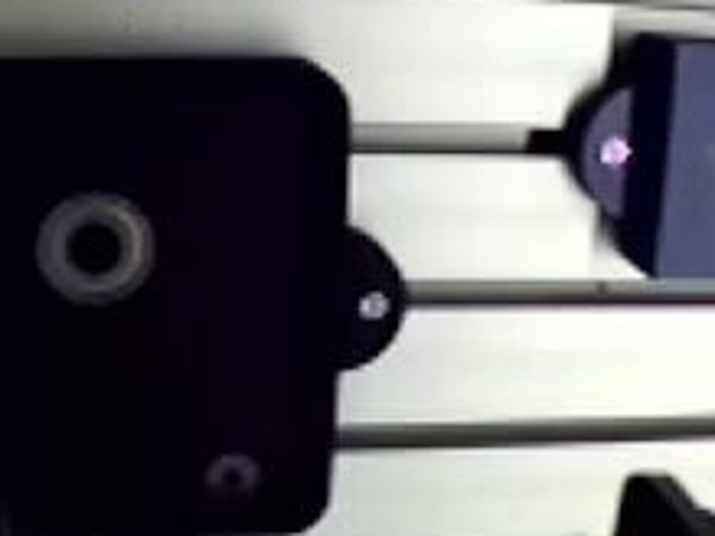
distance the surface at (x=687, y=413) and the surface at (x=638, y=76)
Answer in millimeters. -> 126 millimeters.
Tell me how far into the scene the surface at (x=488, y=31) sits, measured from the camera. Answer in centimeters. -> 38.1 centimeters.
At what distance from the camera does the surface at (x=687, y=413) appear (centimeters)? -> 44.0 centimeters.
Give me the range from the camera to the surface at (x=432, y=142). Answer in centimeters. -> 39.4 centimeters.
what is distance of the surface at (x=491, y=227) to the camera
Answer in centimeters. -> 40.0 centimeters.
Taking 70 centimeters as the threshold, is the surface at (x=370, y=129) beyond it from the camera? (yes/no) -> No.
